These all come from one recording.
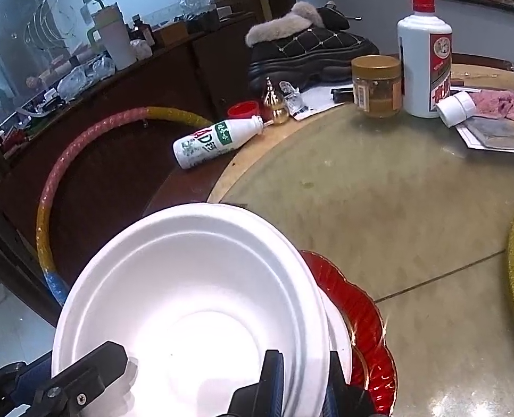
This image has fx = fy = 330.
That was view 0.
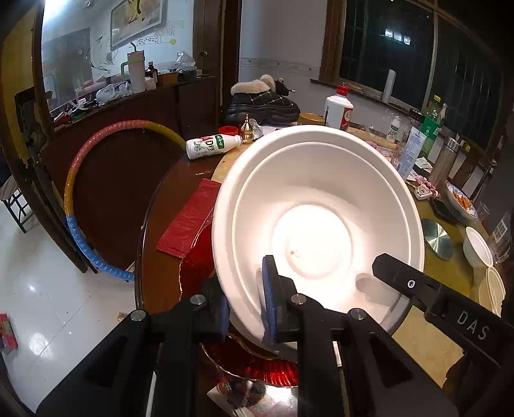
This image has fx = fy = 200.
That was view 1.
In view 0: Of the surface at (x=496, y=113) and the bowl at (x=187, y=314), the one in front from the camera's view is the bowl at (x=187, y=314).
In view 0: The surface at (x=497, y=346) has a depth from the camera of 20.0 cm.
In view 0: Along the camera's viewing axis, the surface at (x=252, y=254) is 13.7 cm out.
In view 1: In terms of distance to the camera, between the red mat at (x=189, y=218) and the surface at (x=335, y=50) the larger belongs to the surface at (x=335, y=50).
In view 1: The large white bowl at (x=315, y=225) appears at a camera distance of 15.0 cm.
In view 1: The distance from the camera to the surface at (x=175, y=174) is 42.9 cm.
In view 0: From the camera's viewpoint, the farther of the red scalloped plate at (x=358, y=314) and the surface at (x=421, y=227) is the surface at (x=421, y=227).
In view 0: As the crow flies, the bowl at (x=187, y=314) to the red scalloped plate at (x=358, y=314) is 9.9 cm.
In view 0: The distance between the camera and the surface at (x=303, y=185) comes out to 40.8 cm.
